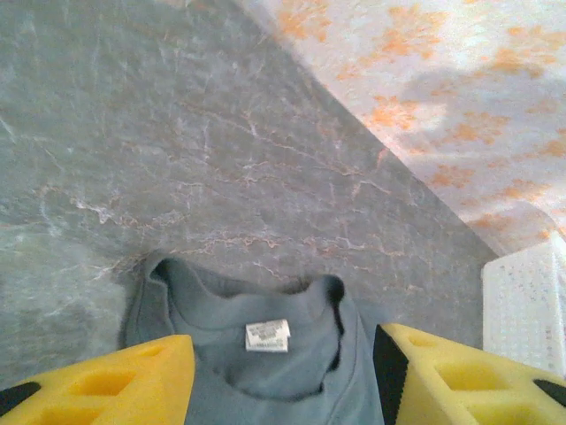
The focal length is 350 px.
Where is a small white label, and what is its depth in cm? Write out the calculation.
Location: (268, 336)
Edges: (246, 336), (289, 336)
Size in pixels = 289 - 246 = 43 px
True size ≈ 2.7 cm
Depth = focal length · true size / size in pixels = 350 · 2.7 / 43 = 22.0 cm
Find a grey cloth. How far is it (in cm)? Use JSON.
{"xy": [321, 382], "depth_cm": 23.5}
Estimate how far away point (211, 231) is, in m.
0.244
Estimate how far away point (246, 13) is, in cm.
30.4
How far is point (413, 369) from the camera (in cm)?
6.8
